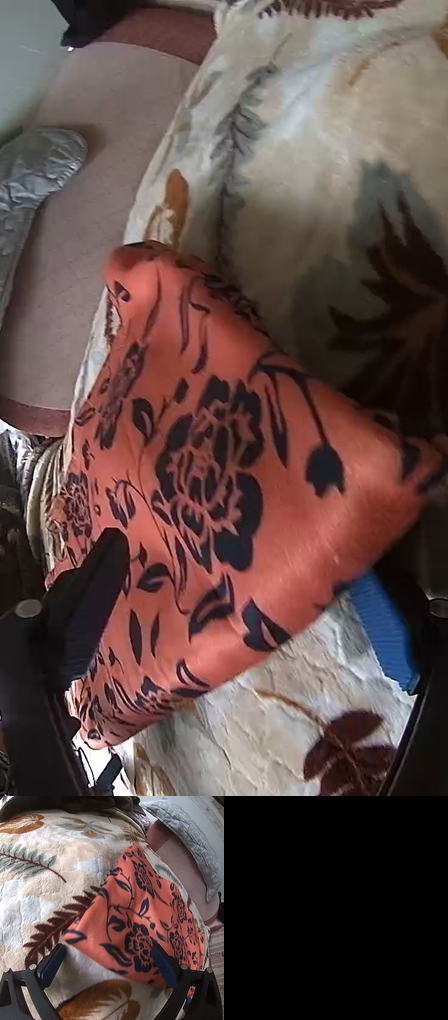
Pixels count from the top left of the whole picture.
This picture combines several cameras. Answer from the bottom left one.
Please verify whether the lens is less than 31 cm from the pinkish sheet at (182, 865). Write 1 for yes and 0 for no.
Answer:
0
What's the z-distance of pixel (188, 899) from the camera? A rough figure will do.
Answer:
Its depth is about 43 cm.
I'd like the distance from the camera to pixel (100, 972). A rough figure will do.
Answer:
That's 11 cm.
Would you say pixel (48, 969) lies more than 10 cm from where the camera is? Write 1 for yes and 0 for no.
Answer:
0
What is the distance between the pinkish sheet at (182, 865) and the plush leaf-print blanket at (30, 892), measured point to point? A rough figure will do.
Answer:
I get 60 cm.
From pixel (48, 969), how far is pixel (188, 899)? A rough figure will do.
Answer:
My estimate is 58 cm.
Pixel (139, 945) closer than pixel (43, 932)? Write 1 for yes and 0 for no.
Answer:
0
How far is the plush leaf-print blanket at (30, 892) from where the picture was taken? A rough figure will do.
Answer:
Its depth is about 10 cm.
